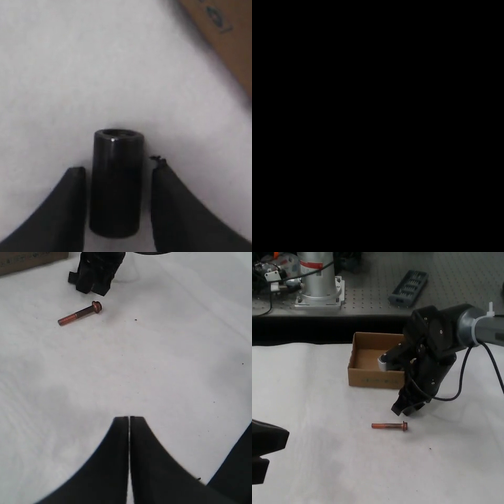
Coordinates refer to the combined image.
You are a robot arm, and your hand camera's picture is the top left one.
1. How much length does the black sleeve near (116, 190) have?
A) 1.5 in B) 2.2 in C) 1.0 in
A
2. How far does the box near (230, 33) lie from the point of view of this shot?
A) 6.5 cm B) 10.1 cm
B
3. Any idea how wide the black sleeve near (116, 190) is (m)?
0.019 m
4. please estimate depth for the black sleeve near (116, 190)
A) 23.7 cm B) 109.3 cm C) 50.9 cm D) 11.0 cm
D
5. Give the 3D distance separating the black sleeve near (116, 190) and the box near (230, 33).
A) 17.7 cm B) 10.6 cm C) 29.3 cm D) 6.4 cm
D
